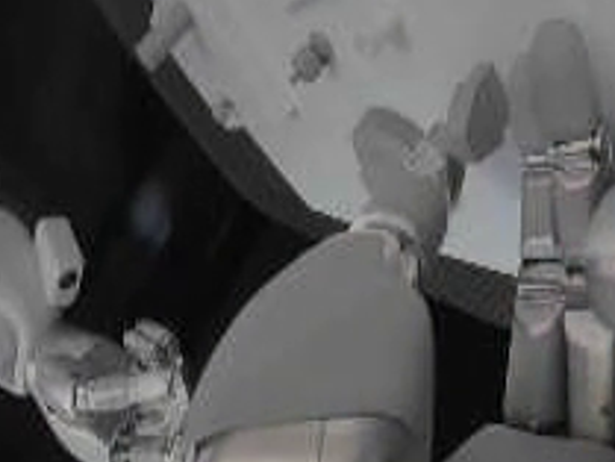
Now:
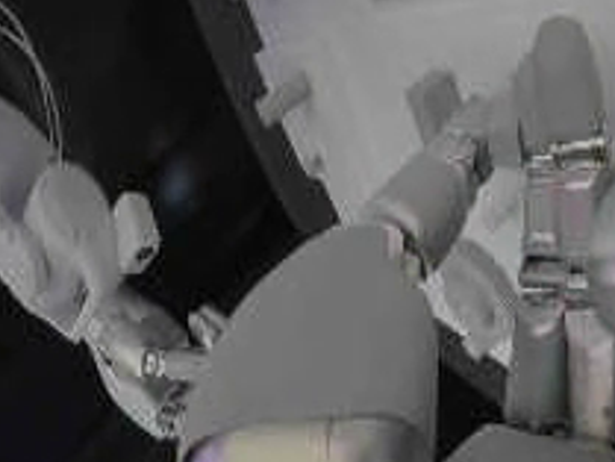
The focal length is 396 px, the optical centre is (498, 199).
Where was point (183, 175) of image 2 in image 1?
[152, 202]
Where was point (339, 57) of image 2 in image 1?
out of view
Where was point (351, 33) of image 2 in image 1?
out of view
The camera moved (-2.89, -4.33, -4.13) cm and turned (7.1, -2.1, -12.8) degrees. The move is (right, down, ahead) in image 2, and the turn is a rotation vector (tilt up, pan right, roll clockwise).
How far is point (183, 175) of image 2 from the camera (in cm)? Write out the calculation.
Same point in image 1: (152, 202)
Lens distortion: too large to triangulate
Depth ~ 96.2 cm
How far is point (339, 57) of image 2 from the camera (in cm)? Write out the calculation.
Same point in image 1: out of view, so can't triangulate
Depth ~ 22.4 cm
